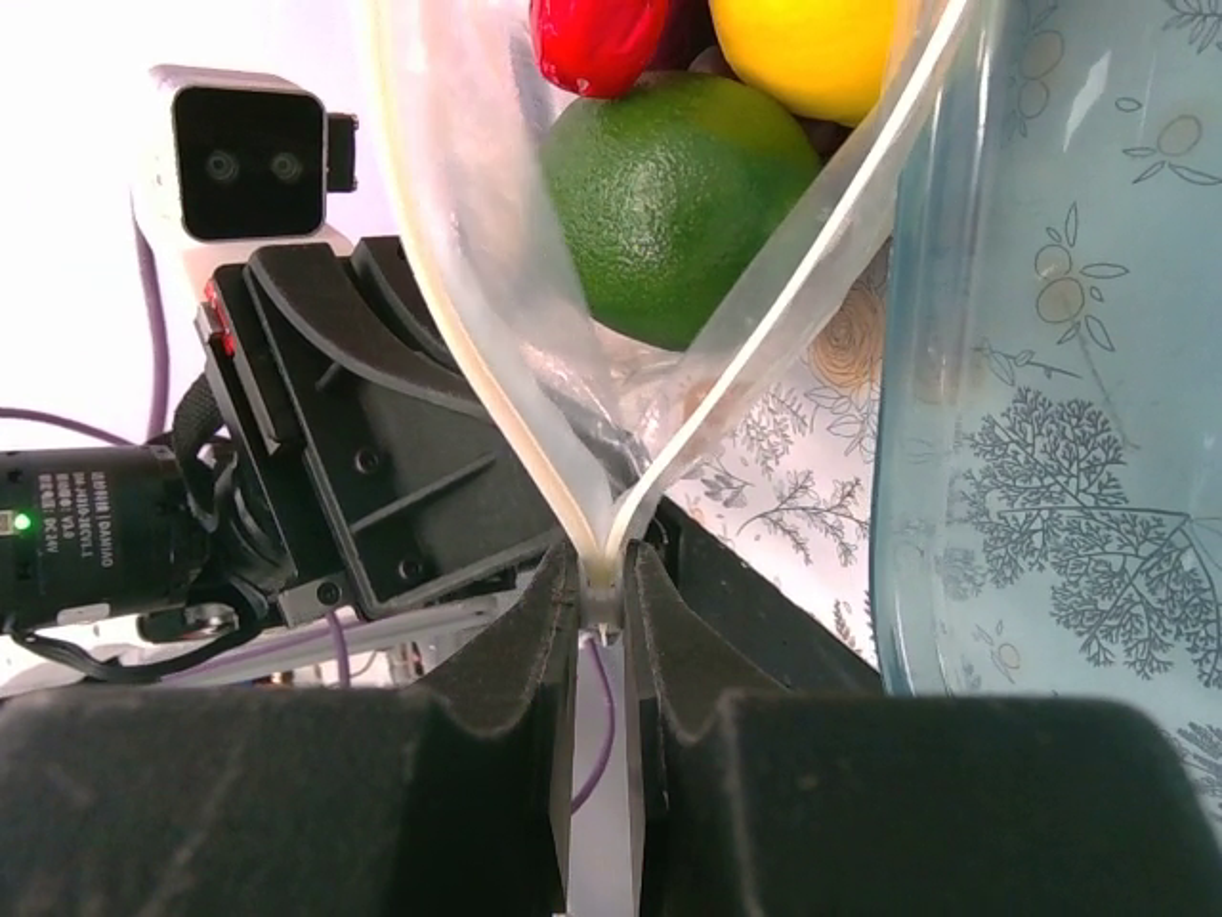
At what distance from the camera does the yellow lemon appear? Answer in a sentence.
Along the camera's viewing axis, the yellow lemon is 16.4 centimetres out.
Looking at the green round fruit, how wide is it? Answer in a sentence.
Edge to edge, the green round fruit spans 5.8 centimetres.
how far the yellow lemon seen at (812, 52) from the green round fruit seen at (676, 176)
Answer in a sentence.
From the yellow lemon seen at (812, 52) to the green round fruit seen at (676, 176) it is 3.9 centimetres.
